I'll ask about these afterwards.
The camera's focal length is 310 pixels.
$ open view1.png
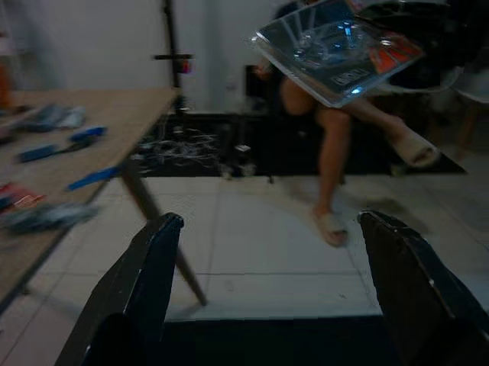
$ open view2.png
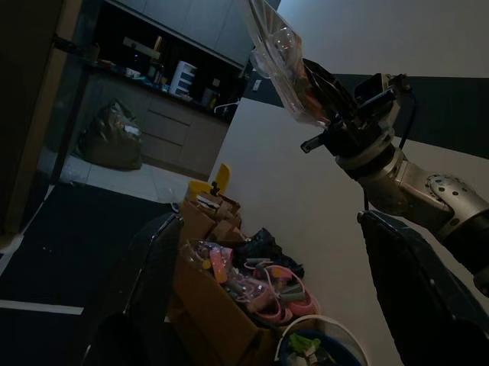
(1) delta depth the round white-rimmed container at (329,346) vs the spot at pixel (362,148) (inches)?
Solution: 23.8
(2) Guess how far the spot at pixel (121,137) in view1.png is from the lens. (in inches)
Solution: 19.6
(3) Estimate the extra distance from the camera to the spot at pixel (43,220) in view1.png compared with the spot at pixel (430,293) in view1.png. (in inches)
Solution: 9.7
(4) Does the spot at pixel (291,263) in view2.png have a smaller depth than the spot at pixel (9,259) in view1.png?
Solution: nope
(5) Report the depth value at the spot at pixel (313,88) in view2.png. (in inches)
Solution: 12.1
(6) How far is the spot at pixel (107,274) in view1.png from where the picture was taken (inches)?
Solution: 2.9
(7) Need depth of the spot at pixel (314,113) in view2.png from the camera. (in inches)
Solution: 12.8
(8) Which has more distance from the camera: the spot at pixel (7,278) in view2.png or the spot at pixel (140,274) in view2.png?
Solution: spot at pixel (7,278) in view2.png
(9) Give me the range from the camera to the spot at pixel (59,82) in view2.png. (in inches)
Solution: 45.7
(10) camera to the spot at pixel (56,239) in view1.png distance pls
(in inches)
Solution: 12.0
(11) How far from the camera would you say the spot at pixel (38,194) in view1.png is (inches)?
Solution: 13.9
